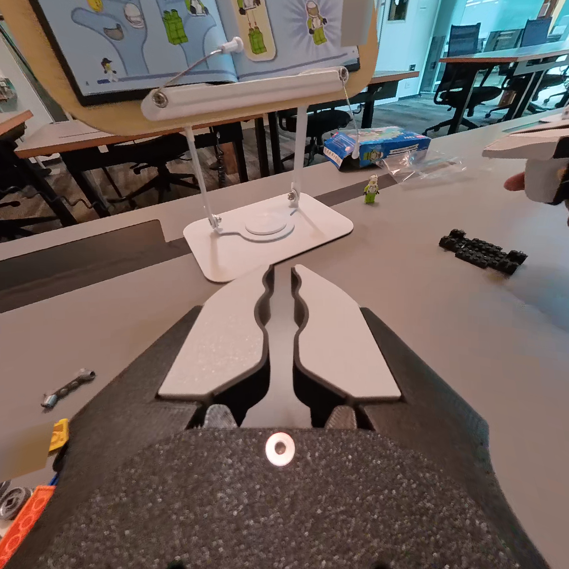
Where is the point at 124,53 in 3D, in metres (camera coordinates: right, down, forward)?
(-0.122, -0.175, 0.181)

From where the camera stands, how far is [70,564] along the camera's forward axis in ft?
0.116

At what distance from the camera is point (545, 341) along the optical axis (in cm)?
20.3

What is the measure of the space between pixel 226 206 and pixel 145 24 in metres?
0.258

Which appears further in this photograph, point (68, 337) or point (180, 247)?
point (180, 247)

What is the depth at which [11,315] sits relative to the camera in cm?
26.7

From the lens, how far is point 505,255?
27.8 centimetres

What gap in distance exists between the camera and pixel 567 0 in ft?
11.699

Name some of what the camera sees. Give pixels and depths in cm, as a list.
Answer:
- black chassis (483, 251): 28.9 cm
- grey table (400, 323): 22.6 cm
- green-and-white minifigure (371, 189): 39.1 cm
- instruction booklet (197, 40): 19.4 cm
- white book stand (268, 243): 33.2 cm
- blue set box (375, 148): 49.5 cm

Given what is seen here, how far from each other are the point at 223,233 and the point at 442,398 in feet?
1.097

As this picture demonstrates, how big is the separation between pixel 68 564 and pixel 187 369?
3.8 cm

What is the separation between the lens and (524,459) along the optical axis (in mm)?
148

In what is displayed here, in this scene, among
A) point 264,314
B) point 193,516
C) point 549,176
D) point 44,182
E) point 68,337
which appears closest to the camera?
point 193,516

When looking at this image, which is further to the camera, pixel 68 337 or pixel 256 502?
pixel 68 337

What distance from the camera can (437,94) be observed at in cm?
280.5

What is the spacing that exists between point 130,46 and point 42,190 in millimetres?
1818

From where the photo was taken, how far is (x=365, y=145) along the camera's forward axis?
1.611ft

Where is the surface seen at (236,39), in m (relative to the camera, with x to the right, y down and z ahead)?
(-0.043, -0.217, 0.212)
